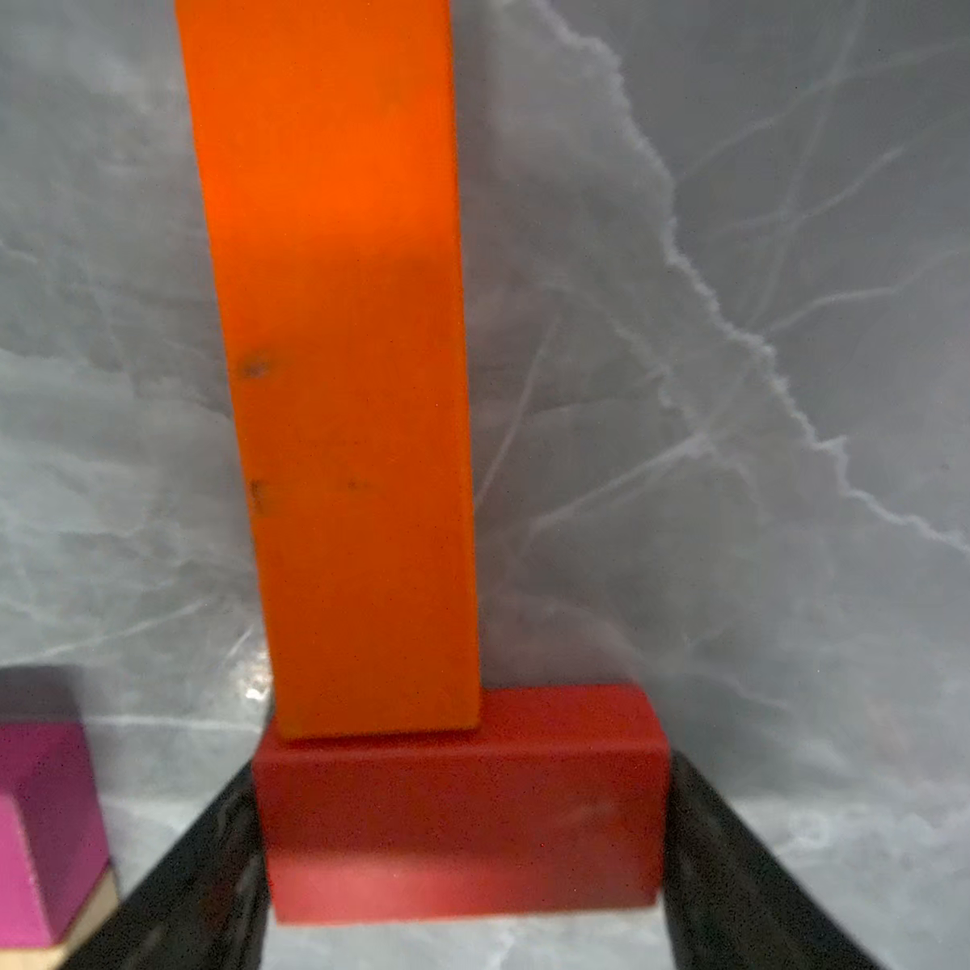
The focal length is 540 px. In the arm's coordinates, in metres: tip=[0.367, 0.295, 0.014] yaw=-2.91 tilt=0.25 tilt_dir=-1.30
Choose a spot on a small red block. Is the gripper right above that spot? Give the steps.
Small red block: pixel (459, 806)
Where the gripper would land: (444, 786)
Offset right in the image ≈ 0.002 m
Offset up in the image ≈ 0.009 m (measured parallel to the ground, though from here the point appears below the landing spot)
Image right, in the arm's axes = (cos(yaw), sin(yaw)) = (cos(-2.91), sin(-2.91)) = (-0.973, -0.230)
Image up, in the arm's axes = (-sin(yaw), cos(yaw)) = (0.230, -0.973)
Move = offset right × image right + offset up × image up = 0.002 × (-0.973, -0.230) + 0.009 × (0.230, -0.973) = (0.000, -0.009) m
Goal = tip + move = (0.367, 0.295) + (0.000, -0.009) = (0.367, 0.286) m
Distance to move = √(0.000² + (-0.009)²) = 0.009 m
Lined up (within 0.02 m)? 0.009 < 0.02, so yes
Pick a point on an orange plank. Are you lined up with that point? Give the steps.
Orange plank: pixel (346, 377)
Where the gripper would land: (444, 786)
Offset right in the image ≈ -0.012 m
Offset up in the image ≈ 0.067 m
Image right, in the arm's axes = (cos(yaw), sin(yaw)) = (cos(-2.91), sin(-2.91)) = (-0.973, -0.230)
Image up, in the arm's axes = (-sin(yaw), cos(yaw)) = (0.230, -0.973)
Move = offset right × image right + offset up × image up = -0.012 × (-0.973, -0.230) + 0.067 × (0.230, -0.973) = (0.027, -0.062) m
Goal = tip + move = (0.367, 0.295) + (0.027, -0.062) = (0.394, 0.233) m
Distance to move = √(0.027² + (-0.062)²) = 0.068 m
Lined up (within 0.02 m)? 0.068 ≥ 0.02, so no
